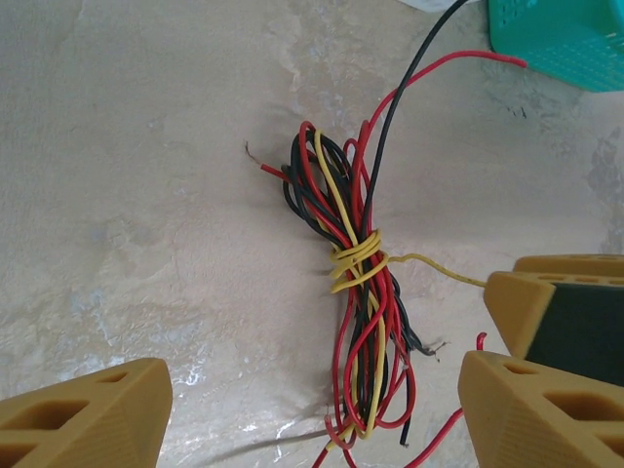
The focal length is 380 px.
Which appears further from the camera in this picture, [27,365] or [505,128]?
[505,128]

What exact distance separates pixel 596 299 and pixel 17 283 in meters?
0.226

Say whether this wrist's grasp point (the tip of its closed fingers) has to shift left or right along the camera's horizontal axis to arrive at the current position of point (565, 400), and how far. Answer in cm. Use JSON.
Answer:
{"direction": "right", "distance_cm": 4.7}

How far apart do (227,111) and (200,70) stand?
0.99 inches

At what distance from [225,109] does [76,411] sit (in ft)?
0.568

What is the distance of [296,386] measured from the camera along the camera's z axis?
0.738 ft

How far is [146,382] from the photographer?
83mm

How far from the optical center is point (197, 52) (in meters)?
0.204

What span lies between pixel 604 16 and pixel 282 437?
0.332m

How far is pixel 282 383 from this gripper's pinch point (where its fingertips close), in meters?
0.138

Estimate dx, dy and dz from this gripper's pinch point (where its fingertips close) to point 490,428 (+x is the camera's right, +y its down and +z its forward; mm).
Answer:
(38, 7, -15)

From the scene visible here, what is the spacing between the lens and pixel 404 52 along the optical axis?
0.284 meters

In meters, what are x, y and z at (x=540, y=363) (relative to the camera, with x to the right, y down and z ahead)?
(0.089, 0.051, 0.144)

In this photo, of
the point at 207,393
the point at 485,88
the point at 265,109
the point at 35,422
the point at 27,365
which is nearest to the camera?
the point at 35,422

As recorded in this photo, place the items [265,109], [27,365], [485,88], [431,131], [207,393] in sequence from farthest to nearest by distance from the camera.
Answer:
1. [485,88]
2. [431,131]
3. [265,109]
4. [207,393]
5. [27,365]

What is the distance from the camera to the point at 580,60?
325 millimetres

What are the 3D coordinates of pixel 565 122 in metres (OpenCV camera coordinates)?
(0.275, -0.117, 0.402)

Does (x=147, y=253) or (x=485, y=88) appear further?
(x=485, y=88)

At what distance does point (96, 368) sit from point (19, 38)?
0.493 feet

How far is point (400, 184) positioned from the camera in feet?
0.902

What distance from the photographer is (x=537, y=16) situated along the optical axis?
0.289 meters

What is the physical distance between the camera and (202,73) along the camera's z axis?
0.673ft

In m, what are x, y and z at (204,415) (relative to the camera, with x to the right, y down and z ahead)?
(-0.054, 0.096, 0.197)

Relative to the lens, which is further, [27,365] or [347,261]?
[347,261]

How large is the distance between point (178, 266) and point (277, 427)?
0.109 m

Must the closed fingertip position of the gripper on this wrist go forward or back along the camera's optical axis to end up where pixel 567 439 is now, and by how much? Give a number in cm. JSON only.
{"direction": "back", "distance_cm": 3.8}

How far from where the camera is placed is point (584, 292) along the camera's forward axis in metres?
0.134
